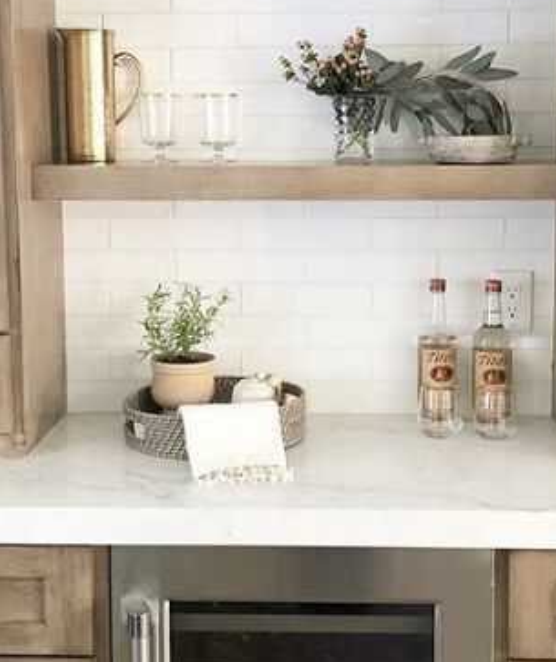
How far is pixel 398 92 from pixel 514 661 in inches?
43.0

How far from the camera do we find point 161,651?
1971 millimetres

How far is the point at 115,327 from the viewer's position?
254 cm

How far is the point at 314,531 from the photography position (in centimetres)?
191

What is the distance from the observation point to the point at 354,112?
228 cm

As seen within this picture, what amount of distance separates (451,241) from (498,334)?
25 cm

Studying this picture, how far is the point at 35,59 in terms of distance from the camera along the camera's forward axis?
7.29ft

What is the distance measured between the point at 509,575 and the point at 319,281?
0.83 m

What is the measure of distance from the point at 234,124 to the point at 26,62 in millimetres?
438

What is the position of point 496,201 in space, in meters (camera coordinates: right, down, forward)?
(0.47, -0.28, 2.39)

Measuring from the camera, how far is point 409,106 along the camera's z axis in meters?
2.23

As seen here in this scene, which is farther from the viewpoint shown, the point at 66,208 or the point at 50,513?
the point at 66,208

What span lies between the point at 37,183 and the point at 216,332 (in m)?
0.55

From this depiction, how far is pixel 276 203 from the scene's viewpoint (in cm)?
248

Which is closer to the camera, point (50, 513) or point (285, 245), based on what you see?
point (50, 513)

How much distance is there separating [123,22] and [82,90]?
24 centimetres

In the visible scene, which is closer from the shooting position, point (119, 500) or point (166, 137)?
point (119, 500)

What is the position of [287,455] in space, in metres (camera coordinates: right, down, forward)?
(0.02, 0.24, 2.24)

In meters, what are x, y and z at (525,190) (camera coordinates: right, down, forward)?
(0.47, -0.27, 2.12)

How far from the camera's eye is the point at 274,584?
76.5 inches

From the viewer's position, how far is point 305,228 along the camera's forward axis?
2480mm
